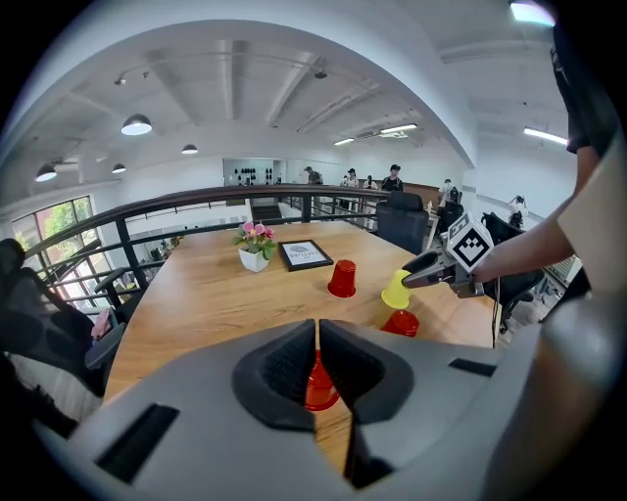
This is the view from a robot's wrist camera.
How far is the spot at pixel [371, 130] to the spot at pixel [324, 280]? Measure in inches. 224.8in
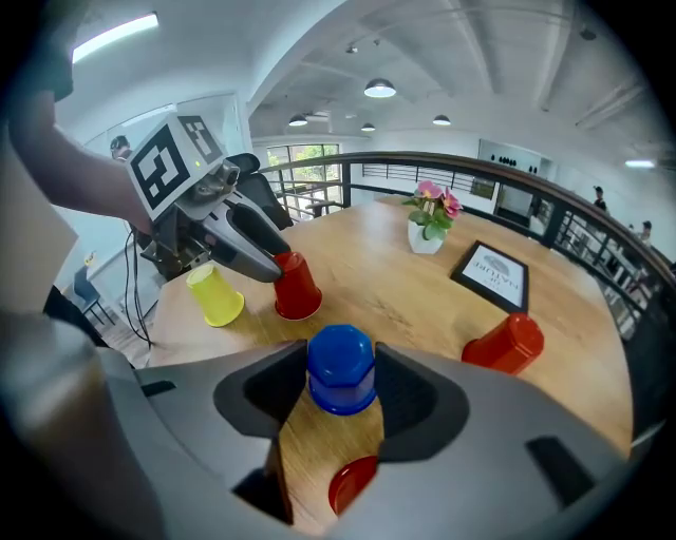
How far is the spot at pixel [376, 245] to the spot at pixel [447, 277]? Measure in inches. 6.7in
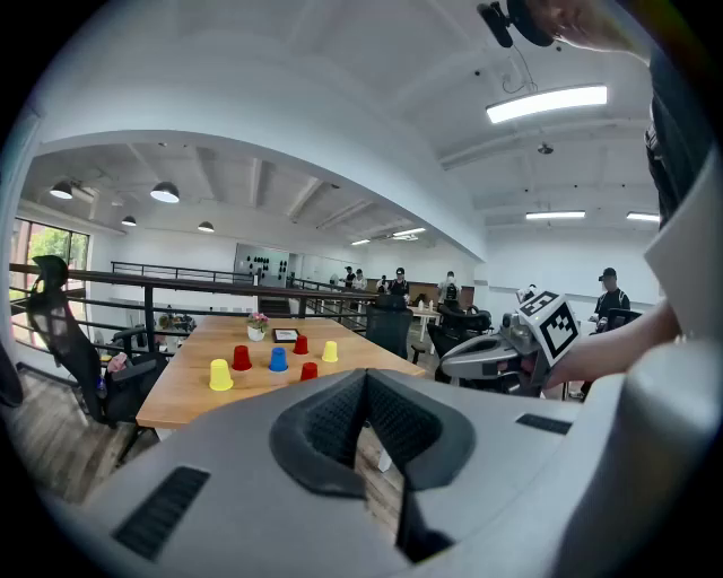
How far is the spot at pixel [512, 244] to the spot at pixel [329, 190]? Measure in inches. 196.7in
